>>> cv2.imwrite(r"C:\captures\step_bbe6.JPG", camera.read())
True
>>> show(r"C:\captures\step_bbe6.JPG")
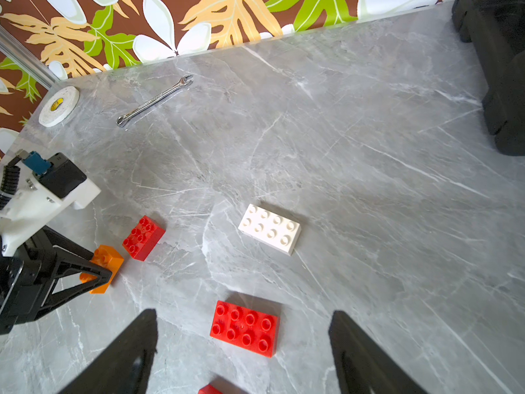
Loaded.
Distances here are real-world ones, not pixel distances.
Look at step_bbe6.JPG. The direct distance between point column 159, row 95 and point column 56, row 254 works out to 33.5 centimeters.
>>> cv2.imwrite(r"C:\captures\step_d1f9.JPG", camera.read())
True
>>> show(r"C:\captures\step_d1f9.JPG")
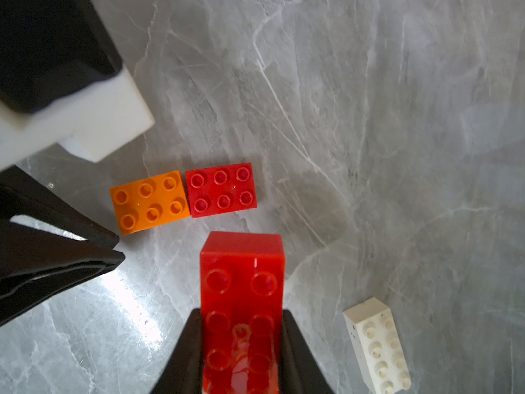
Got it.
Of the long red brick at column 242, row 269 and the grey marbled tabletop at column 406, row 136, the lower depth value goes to the long red brick.
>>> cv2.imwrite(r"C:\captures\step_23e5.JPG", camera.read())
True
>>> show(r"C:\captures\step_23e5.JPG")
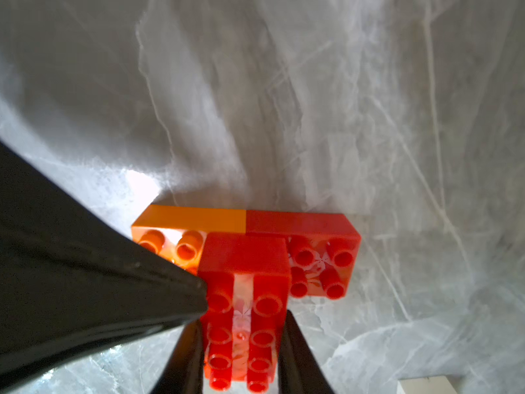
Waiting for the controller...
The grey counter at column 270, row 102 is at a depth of 9.1 centimeters.
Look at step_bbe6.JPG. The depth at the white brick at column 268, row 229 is 24.7 centimeters.
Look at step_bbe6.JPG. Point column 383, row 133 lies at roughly 28.6 centimeters from the camera.
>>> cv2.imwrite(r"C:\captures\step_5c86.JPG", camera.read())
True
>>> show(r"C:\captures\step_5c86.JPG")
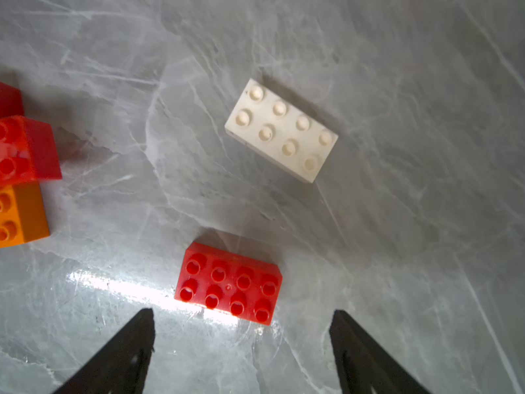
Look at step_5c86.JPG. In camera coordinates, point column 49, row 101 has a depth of 13.9 centimeters.
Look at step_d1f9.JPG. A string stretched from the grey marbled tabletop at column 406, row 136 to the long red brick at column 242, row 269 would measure 20.3 centimeters.
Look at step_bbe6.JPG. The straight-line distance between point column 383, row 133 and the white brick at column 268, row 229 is 18.0 centimeters.
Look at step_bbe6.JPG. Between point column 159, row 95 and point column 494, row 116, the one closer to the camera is point column 494, row 116.
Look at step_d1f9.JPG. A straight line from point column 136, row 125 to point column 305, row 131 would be 14.6 centimeters long.
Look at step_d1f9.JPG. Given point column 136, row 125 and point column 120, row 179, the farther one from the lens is point column 120, row 179.
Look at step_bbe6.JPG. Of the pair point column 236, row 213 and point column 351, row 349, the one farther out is point column 236, row 213.
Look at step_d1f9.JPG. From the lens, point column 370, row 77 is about 20.3 centimeters away.
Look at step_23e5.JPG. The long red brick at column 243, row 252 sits 8.1 centimeters from the camera.
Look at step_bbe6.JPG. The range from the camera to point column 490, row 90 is 24.5 centimeters.
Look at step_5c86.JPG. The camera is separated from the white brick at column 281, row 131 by 13.6 centimeters.
